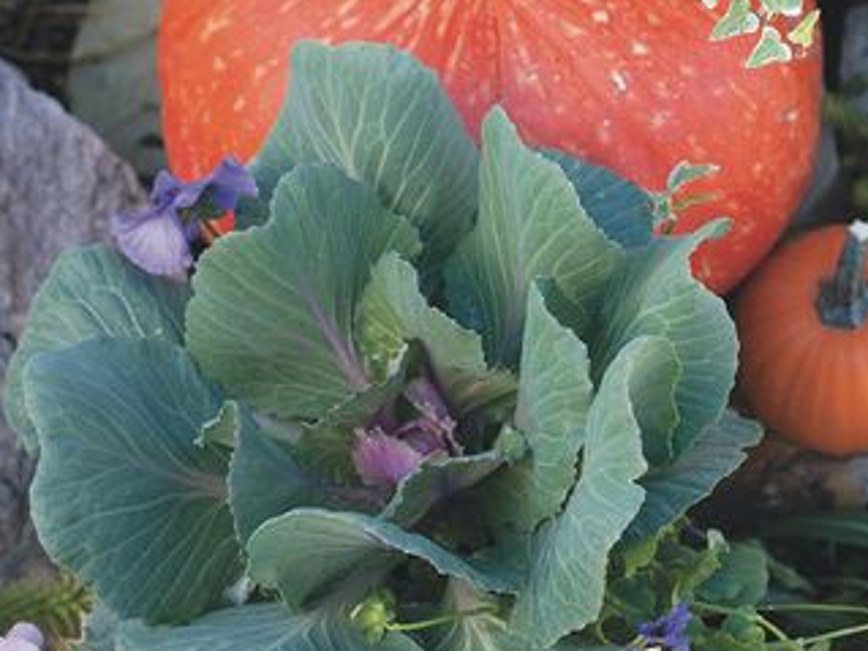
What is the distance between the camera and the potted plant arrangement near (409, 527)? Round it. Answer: 4ft
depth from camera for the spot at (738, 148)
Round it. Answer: 5ft
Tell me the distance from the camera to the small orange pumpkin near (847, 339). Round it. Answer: 5ft
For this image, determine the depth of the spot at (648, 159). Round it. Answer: 5ft
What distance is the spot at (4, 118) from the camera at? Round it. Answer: 5ft
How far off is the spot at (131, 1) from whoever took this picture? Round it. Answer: 6ft
